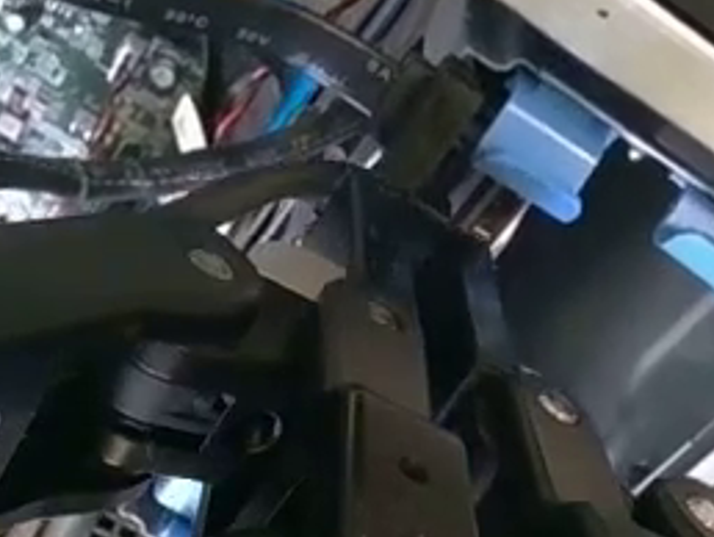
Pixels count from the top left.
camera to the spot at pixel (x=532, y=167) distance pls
Roughly 15.4 cm.

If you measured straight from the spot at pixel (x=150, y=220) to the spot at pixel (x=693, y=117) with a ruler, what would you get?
Roughly 7.0 cm.

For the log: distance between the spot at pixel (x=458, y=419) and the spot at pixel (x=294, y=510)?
Roughly 3.8 cm.

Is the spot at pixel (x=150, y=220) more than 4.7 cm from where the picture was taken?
Yes.

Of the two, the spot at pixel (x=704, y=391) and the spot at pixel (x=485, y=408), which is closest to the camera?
The spot at pixel (x=485, y=408).

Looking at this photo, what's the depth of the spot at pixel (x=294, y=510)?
Roughly 9.7 cm.

